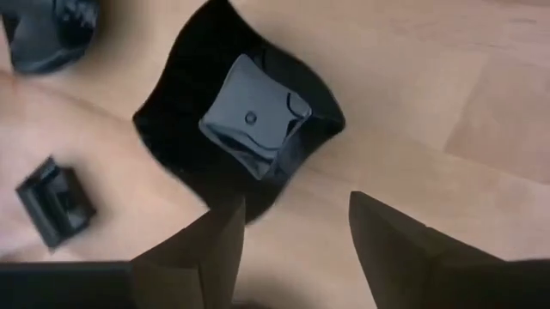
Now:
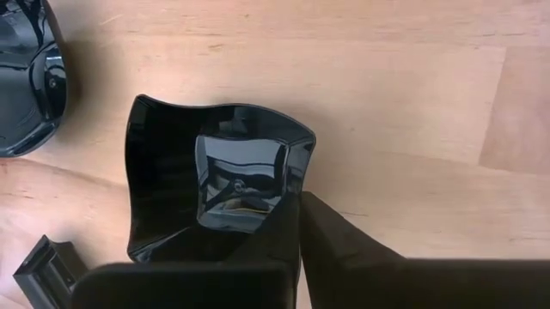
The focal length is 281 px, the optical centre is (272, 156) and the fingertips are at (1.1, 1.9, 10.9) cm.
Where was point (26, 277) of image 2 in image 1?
[26, 194]
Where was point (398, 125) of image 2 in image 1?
[395, 105]
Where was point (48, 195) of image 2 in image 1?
[57, 121]
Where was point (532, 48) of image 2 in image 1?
[506, 60]
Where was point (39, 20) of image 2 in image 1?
out of view
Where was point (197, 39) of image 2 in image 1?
out of view
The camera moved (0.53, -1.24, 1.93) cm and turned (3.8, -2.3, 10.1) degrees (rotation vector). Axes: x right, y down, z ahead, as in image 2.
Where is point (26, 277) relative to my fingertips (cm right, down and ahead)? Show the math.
In image 1: (26, 194)
Lens distortion: small
Without the rotation = (26, 194) rotated by (-3.8, 2.3, -10.1) degrees = (53, 253)
Shift in x = 53 - 26 = 27 px
Pixels from centre = 53 - 272 = -219 px
Depth = (focal length · move right - pixels from centre · move ahead) / shift = (281 · 0.53 - (-219) · 1.93) / 27 = (148.93 - (-422.67)) / 27 = 571.6 / 27 = 21.2 cm
Right of the camera ≈ -18.8 cm
Down from the camera ≈ 9.3 cm
Offset = (right, down, depth) - fingertips = (-18.8, 9.3, 21.2) - (1.1, 1.9, 10.9) = (-19.9, 7.4, 10.3) cm
Between the fingers? no
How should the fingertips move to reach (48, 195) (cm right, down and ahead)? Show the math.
In image 1: (57, 121)
Lens distortion: small
Without the rotation = (57, 121) rotated by (-3.8, 2.3, -10.1) degrees = (74, 176)
Shift in x = 74 - 48 = 26 px
Pixels from centre = 74 - 272 = -198 px
Depth = (focal length · move right - pixels from centre · move ahead) / shift = (281 · 0.53 - (-198) · 1.93) / 26 = (148.93 - (-382.14)) / 26 = 531.07 / 26 = 20.4 cm
Right of the camera ≈ -16.5 cm
Down from the camera ≈ 2.9 cm
Offset = (right, down, depth) - fingertips = (-16.5, 2.9, 20.4) - (1.1, 1.9, 10.9) = (-17.6, 1.0, 9.5) cm
Between the fingers? no
